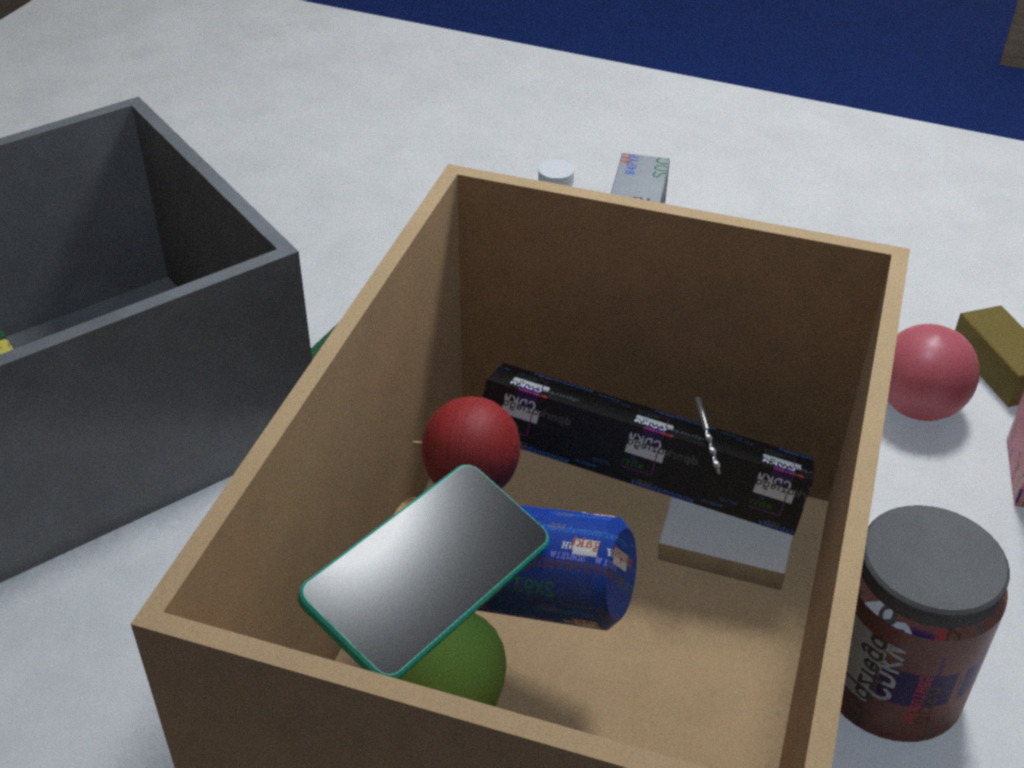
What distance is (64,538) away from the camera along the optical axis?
85.8cm

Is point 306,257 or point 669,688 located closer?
point 669,688

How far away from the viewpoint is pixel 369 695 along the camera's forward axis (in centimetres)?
52.4

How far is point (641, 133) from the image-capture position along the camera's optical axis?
1.297 m

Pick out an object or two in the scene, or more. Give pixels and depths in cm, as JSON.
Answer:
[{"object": "phone", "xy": [423, 572], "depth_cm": 66.2}]

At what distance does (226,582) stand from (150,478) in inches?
11.36

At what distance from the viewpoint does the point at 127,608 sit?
2.723 feet

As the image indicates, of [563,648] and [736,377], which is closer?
[563,648]

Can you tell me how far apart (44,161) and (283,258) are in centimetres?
26.2

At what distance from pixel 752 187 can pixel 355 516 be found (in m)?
0.619

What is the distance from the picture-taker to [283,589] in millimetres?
686

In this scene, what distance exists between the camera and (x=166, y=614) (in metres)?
0.552

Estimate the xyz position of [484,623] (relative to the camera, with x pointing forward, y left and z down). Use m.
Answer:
(0.741, 0.016, 0.141)

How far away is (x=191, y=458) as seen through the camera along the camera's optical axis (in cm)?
88.8

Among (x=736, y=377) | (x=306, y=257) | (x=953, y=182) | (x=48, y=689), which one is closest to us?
(x=48, y=689)

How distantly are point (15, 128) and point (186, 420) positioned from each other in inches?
23.16

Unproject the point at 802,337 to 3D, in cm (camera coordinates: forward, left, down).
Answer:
(82.1, -19.0, -3.0)

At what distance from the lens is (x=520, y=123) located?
1.309 meters
